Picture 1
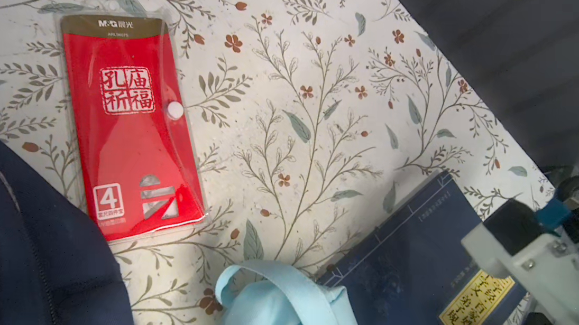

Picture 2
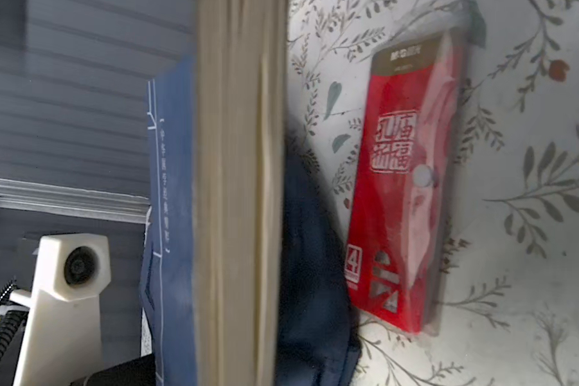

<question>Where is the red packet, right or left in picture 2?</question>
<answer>Right</answer>
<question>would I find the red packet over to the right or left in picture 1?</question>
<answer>Left</answer>
